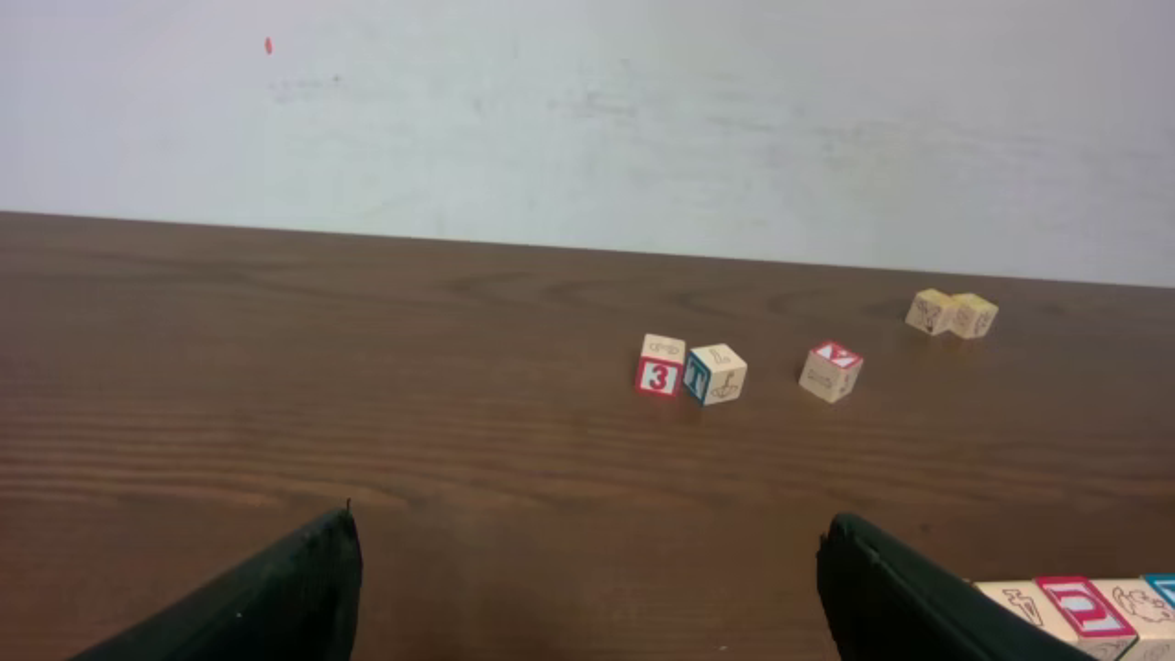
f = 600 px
Prompt: Depth to the block near (716, 368), please.
Response: 40.0cm

Prompt: Can I get the width of the block near (716, 368)?
Response: 4.3cm

